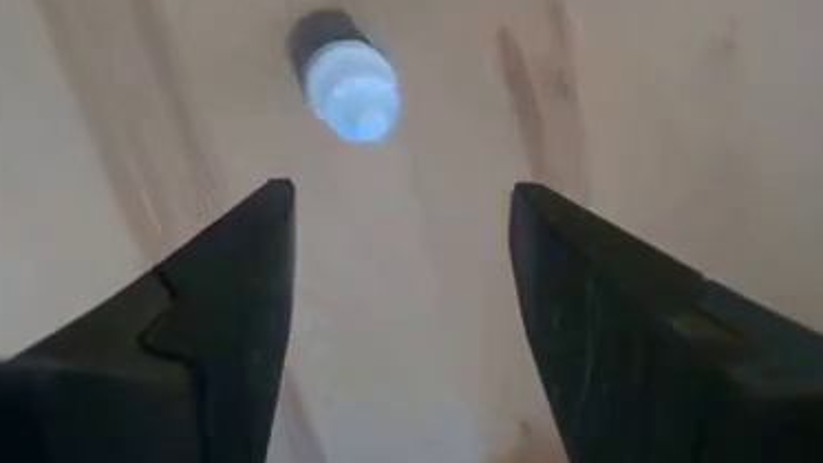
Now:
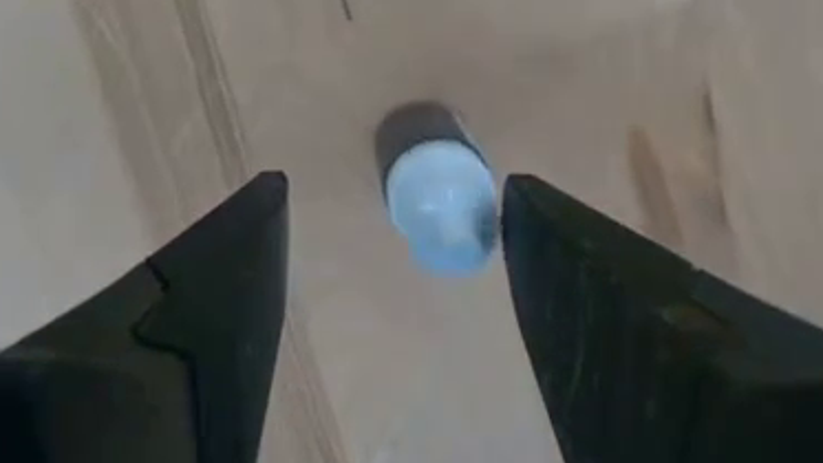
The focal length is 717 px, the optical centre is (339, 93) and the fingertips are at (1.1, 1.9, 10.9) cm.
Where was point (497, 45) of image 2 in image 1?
out of view
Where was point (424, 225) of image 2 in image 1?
[340, 111]
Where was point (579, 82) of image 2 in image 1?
out of view
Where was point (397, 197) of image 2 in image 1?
[314, 88]
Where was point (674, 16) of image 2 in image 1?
out of view
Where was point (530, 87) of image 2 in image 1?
out of view
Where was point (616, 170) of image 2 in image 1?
[488, 58]
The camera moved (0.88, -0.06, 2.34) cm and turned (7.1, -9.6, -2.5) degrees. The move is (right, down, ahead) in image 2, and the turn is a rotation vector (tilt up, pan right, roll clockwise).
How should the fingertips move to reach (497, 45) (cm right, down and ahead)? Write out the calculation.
In image 1: out of view, so can't triangulate
Depth by eye ≈ 13.7 cm
Right of the camera = (x − centre x) × depth ÷ focal length = (497 − 339) × 13.7 ÷ 717 = 3.0 cm
Down from the camera = (y − centre y) × depth ÷ focal length = (45 − 93) × 13.7 ÷ 717 = -0.9 cm
From the fingertips = (right, down, depth) − fingertips = (3.0, -0.9, 13.7) − (1.1, 1.9, 10.9) = (1.9, -2.8, 2.8) cm
Would closing now pinch that exact spot? no
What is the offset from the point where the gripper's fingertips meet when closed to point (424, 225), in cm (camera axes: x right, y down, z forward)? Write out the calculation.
In image 1: (340, 111)
Lens distortion: small
With the camera's turn undone = (340, 111) rotated by (-7.1, 9.6, 2.5) degrees = (459, 204)
Parallax in x = 459 − 424 = 35 px
Pixels from centre = 459 − 339 = 120 px
Depth = (focal length × move right − pixels from centre × move ahead) ÷ parallax = (717 × 0.88 − 120 × 2.34) ÷ 35 = (630.96 − 280.8) ÷ 35 = 350.16 ÷ 35 = 10.0 cm
Right of the camera = (x − centre x) × depth ÷ focal length = (424 − 339) × 10.0 ÷ 717 = 1.2 cm
Down from the camera = (y − centre y) × depth ÷ focal length = (225 − 93) × 10.0 ÷ 717 = 1.8 cm
From the fingertips = (right, down, depth) − fingertips = (1.2, 1.8, 10.0) − (1.1, 1.9, 10.9) = (0.1, -0.1, -0.9) cm
Would closing now pinch that exact spot? yes
